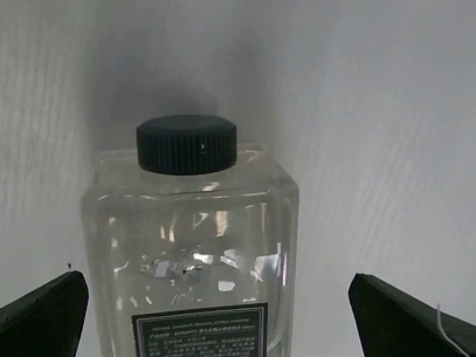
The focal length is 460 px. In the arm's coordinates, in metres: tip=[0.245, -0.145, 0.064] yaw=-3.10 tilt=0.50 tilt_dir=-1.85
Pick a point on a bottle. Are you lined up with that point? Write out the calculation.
Bottle: at (191, 220)
Spot straight below the gripper: (213, 262)
Offset right in the image ≈ -0.008 m
Offset up in the image ≈ 0.015 m
Image right, in the arm's axes = (cos(yaw), sin(yaw)) = (cos(-3.10), sin(-3.10)) = (-0.999, -0.042)
Image up, in the arm's axes = (-sin(yaw), cos(yaw)) = (0.042, -0.999)
Move = offset right × image right + offset up × image up = -0.008 × (-0.999, -0.042) + 0.015 × (0.042, -0.999) = (0.009, -0.015) m
Target = tip + move = (0.245, -0.145) + (0.009, -0.015) = (0.254, -0.160) m
Distance to move = √(0.009² + (-0.015)²) = 0.017 m
Lined up (within 0.02 m)? 0.017 < 0.02, so yes
